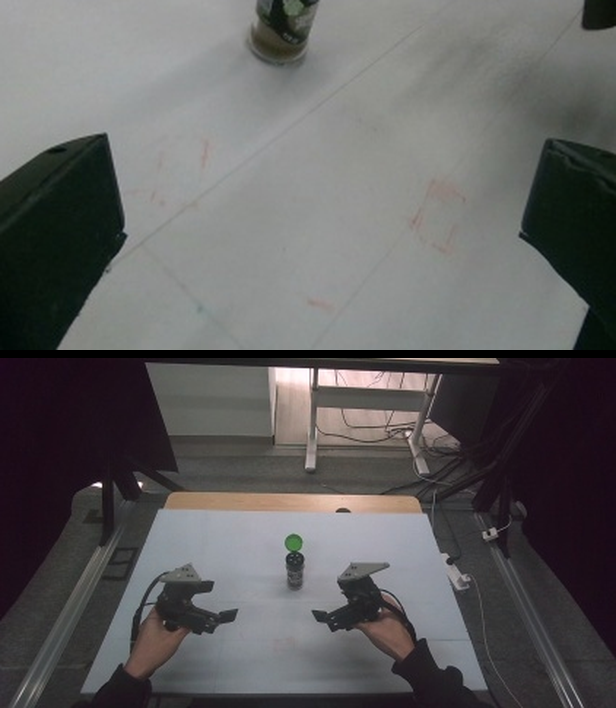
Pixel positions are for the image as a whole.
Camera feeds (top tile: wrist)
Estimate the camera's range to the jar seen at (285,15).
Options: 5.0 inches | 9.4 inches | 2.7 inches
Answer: 9.4 inches
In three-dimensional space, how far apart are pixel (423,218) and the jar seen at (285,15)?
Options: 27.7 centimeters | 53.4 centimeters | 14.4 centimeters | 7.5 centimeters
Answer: 14.4 centimeters
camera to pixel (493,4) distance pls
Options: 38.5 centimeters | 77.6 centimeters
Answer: 38.5 centimeters
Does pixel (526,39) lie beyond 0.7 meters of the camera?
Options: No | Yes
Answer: No
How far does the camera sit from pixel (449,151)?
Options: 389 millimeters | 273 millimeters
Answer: 273 millimeters
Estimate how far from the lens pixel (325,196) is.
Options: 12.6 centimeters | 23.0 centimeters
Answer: 23.0 centimeters
